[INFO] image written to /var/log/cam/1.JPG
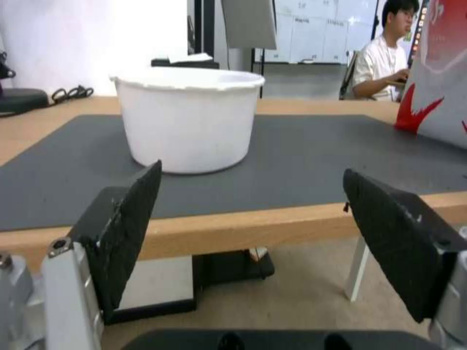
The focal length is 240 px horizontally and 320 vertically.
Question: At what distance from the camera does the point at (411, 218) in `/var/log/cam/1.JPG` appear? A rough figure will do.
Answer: around 3in

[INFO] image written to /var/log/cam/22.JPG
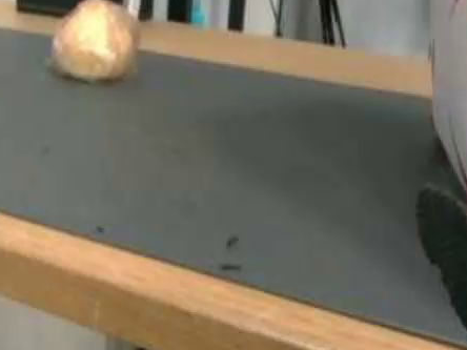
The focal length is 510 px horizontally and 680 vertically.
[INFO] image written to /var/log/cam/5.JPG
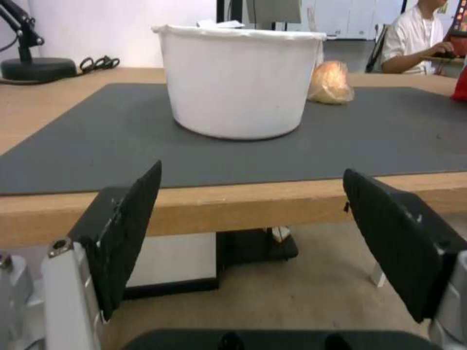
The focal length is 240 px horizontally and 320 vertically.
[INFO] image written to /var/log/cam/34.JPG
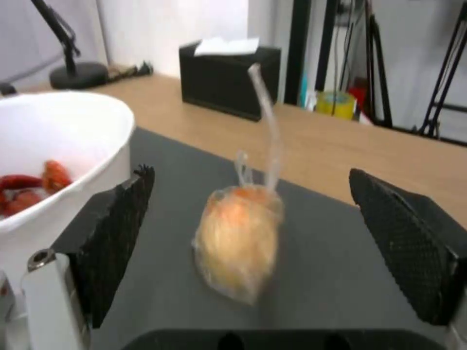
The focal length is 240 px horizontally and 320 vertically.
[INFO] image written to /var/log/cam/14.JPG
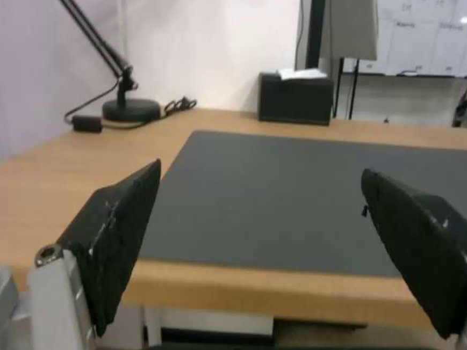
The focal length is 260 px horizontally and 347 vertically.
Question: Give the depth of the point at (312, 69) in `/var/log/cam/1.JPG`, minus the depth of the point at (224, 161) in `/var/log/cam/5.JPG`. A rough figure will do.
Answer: 114in

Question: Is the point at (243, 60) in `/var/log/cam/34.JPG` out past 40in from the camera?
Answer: no

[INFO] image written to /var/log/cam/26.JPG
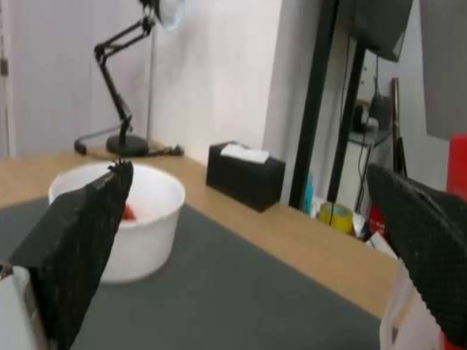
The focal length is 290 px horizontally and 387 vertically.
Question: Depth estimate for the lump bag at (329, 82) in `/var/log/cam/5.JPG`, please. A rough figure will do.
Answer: around 17in

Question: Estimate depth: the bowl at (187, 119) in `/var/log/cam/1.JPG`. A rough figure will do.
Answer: around 12in

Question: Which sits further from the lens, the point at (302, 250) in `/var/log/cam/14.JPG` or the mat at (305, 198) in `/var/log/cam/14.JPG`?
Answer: the mat at (305, 198) in `/var/log/cam/14.JPG`

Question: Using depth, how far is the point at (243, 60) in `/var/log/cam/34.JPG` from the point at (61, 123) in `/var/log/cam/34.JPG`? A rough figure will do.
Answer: around 12in

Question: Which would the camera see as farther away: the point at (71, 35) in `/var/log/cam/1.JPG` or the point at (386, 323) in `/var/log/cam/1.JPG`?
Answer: the point at (386, 323) in `/var/log/cam/1.JPG`

